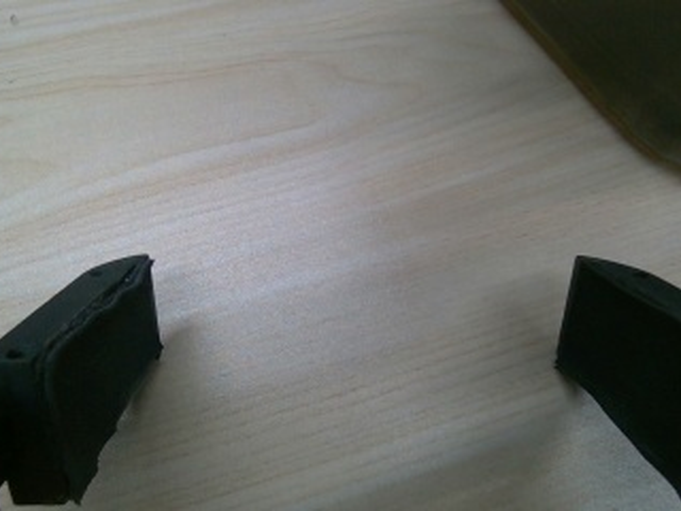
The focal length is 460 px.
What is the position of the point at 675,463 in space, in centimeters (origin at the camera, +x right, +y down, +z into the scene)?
(4.8, 3.0, 6.8)

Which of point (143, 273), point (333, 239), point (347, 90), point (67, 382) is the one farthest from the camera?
point (347, 90)

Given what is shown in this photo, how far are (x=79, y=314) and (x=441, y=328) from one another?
74mm

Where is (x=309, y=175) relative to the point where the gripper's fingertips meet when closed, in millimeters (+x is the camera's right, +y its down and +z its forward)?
(-12, -29, 9)

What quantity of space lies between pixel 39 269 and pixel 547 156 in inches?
5.32

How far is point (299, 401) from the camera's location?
0.098 metres

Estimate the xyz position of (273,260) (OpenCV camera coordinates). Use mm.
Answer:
(-16, 1, 112)

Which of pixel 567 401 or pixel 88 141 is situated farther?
pixel 88 141

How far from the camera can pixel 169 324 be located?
104 millimetres

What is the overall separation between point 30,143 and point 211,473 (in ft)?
0.335

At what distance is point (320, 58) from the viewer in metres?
0.142

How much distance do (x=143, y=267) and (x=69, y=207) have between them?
0.050 m

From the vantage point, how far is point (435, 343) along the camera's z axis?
10.5cm

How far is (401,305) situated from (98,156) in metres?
0.090

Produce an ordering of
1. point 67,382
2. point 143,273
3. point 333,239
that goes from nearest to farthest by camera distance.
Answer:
point 67,382 → point 143,273 → point 333,239

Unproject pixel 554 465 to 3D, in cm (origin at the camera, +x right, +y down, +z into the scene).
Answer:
(4.3, 4.2, 9.5)

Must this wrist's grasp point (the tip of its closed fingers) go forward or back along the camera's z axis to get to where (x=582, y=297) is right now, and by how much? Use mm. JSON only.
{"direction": "back", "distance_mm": 30}

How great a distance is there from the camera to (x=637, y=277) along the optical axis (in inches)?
3.09

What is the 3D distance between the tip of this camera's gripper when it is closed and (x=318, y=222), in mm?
19

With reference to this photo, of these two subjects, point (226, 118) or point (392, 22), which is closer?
point (226, 118)

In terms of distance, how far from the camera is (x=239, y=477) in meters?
0.090

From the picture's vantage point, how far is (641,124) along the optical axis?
0.134 m

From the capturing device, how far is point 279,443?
0.094 metres

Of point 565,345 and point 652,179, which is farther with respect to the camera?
point 652,179

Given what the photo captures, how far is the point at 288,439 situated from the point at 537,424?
0.052m

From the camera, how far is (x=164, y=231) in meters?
0.114

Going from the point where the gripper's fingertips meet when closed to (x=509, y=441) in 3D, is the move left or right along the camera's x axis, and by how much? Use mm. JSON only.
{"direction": "right", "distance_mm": 31}
